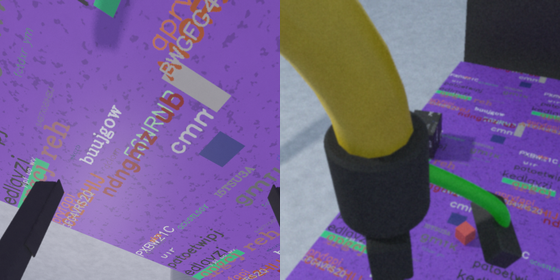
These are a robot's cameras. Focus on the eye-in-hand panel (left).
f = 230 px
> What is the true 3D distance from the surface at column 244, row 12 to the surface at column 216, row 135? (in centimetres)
Close to 7.0 cm.
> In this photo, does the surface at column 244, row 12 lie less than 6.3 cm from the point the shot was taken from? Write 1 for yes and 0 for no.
0
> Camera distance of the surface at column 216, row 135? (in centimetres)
The surface at column 216, row 135 sits about 14.6 cm away.
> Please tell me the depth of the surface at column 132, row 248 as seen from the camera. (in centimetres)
Looks like 23.6 cm.
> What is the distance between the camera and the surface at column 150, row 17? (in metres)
That's 0.114 m.
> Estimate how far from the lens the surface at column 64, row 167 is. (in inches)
The surface at column 64, row 167 sits about 7.1 in away.
